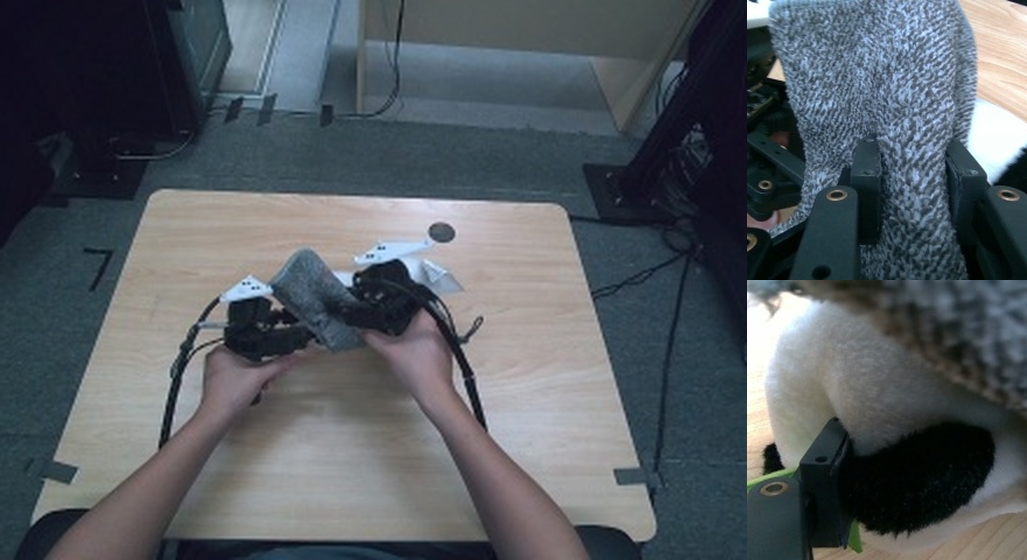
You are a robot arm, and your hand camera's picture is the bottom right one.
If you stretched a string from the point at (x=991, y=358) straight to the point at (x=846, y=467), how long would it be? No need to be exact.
Approx. 5 centimetres.
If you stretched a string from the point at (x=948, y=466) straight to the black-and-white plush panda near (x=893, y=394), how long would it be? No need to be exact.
Approx. 3 centimetres.
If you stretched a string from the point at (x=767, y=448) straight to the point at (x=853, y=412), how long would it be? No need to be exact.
Approx. 10 centimetres.
